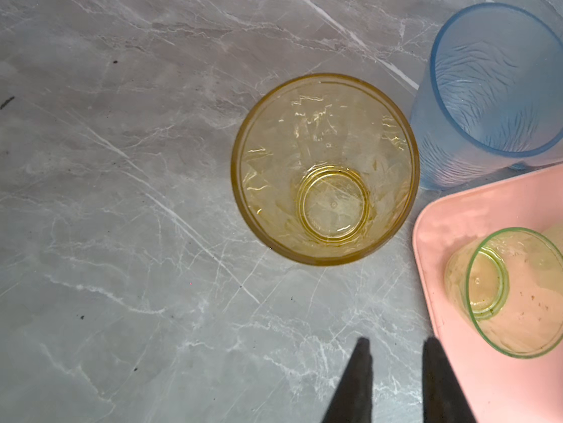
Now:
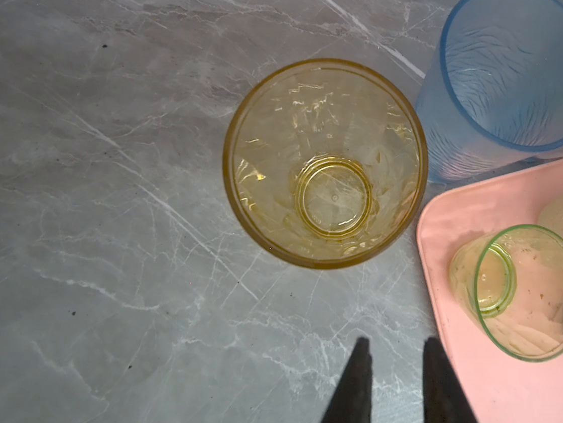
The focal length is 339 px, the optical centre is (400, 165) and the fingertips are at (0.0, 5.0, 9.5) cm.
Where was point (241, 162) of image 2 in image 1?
[248, 170]
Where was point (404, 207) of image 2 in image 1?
[398, 209]
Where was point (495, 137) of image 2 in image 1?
[485, 145]
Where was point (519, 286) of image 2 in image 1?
[511, 289]
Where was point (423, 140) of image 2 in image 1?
[415, 149]
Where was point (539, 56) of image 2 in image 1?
[524, 69]
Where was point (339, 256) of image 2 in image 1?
[339, 255]
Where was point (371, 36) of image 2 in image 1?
[368, 50]
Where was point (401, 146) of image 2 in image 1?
[395, 155]
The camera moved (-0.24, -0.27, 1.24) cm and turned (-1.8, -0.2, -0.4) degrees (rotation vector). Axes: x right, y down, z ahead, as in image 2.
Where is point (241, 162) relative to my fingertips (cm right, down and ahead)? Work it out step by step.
In image 1: (248, 170)
Lens distortion: small
Corrected for the turn = (248, 170) rotated by (1.8, 0.2, 0.4) degrees = (249, 158)
Disparity in x = 249 - 241 = 8 px, too small to triangulate
Estimated depth ≈ 13.8 cm
Right of the camera = (x - centre x) · depth / focal length = (241 - 400) · 13.8 / 339 = -6.5 cm
Down from the camera = (y - centre y) · depth / focal length = (162 - 165) · 13.8 / 339 = -0.1 cm
Offset = (right, down, depth) - fingertips = (-6.5, -0.1, 13.8) - (0.0, 5.0, 9.5) = (-6.5, -5.1, 4.3) cm
Would the fingertips close on that exact spot? no
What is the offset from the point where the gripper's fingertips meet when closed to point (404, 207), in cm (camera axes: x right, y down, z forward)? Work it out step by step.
In image 1: (398, 209)
Lens distortion: small
Corrected for the turn = (398, 209) rotated by (1.8, 0.2, 0.4) degrees = (399, 198)
Disparity in y = 198 - 207 = -9 px, too small to triangulate
Estimated depth ≈ 14.9 cm
Right of the camera = (x - centre x) · depth / focal length = (404 - 400) · 14.9 / 339 = 0.2 cm
Down from the camera = (y - centre y) · depth / focal length = (207 - 165) · 14.9 / 339 = 1.8 cm
Offset = (right, down, depth) - fingertips = (0.2, 1.8, 14.9) - (0.0, 5.0, 9.5) = (0.2, -3.2, 5.4) cm
Would the fingertips close on that exact spot? no
